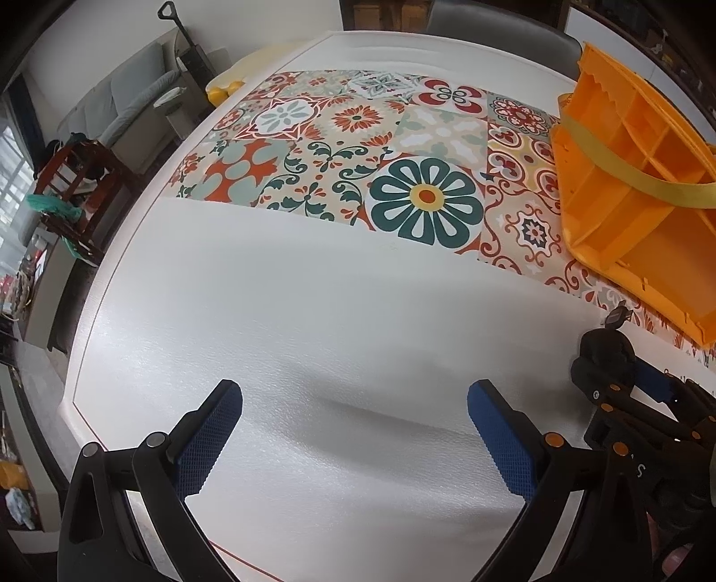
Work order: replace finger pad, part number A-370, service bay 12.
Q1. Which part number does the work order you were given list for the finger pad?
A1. The work order lists part number A-370.

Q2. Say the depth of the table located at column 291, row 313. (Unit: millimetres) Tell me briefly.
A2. 177 millimeters from the camera.

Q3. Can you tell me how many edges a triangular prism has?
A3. Nine edges

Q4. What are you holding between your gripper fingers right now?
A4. Nothing

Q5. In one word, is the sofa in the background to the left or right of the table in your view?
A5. Left

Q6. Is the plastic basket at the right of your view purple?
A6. No, the plastic basket is orange.

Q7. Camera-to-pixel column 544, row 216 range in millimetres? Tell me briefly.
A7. Estimated at 184 millimeters.

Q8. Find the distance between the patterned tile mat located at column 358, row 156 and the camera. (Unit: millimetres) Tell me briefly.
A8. Approximately 221 millimeters.

